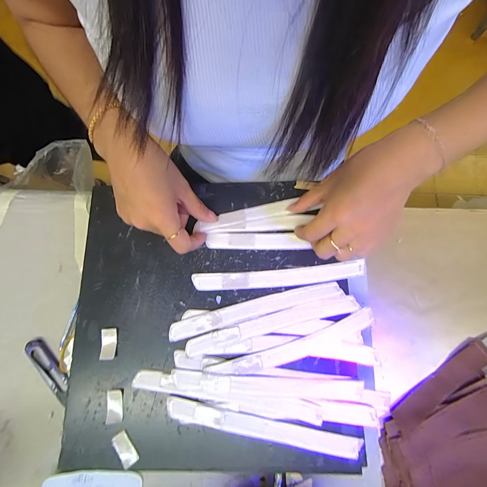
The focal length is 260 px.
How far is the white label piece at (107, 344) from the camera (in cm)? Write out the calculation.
Edge pixels: (110, 328), (107, 360)
Physical size ~ 3.5 cm
Apparent size = sqrt((110 - 107)**2 + (360 - 328)**2) = 32 px
Distance = focal length * physical size / apparent size = 260 * 3.5 / 32 = 28.4 cm
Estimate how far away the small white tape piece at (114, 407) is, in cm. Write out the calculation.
Edge pixels: (114, 390), (114, 424)
Physical size ~ 3.5 cm
Apparent size = 424 - 390 = 34 px
Distance = focal length * physical size / apparent size = 260 * 3.5 / 34 = 26.8 cm
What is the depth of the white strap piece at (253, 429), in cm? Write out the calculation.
Edge pixels: (166, 407), (361, 451)
Physical size ~ 19.7 cm
Apparent size = sqrt((361 - 166)**2 + (451 - 407)**2) = 200 px
Distance = focal length * physical size / apparent size = 260 * 19.7 / 200 = 25.6 cm
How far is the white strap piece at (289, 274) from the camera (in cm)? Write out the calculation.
Edge pixels: (193, 284), (365, 269)
Physical size ~ 19.6 cm
Apparent size = sqrt((365 - 193)**2 + (284 - 269)**2) = 173 px
Distance = focal length * physical size / apparent size = 260 * 19.6 / 173 = 29.5 cm
